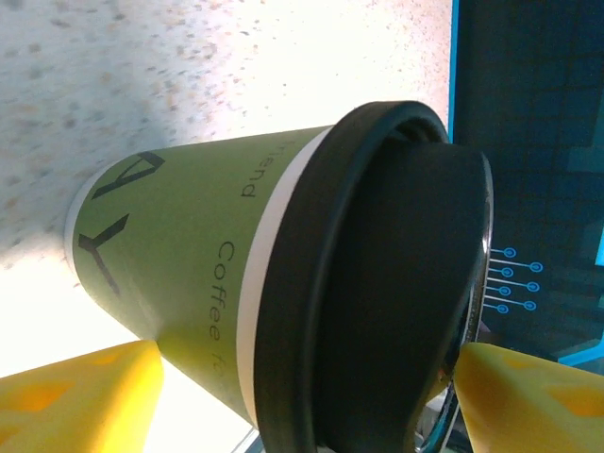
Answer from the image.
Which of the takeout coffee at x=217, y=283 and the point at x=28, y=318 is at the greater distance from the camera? The point at x=28, y=318
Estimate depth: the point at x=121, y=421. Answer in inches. Approx. 3.0 inches
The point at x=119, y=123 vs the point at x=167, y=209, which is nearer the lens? The point at x=167, y=209
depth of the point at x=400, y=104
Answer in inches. Approx. 2.9 inches
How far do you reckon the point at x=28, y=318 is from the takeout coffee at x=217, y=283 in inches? Approx. 3.5 inches
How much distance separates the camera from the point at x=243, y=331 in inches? Approx. 2.6 inches
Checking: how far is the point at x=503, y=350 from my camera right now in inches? Approx. 3.3 inches
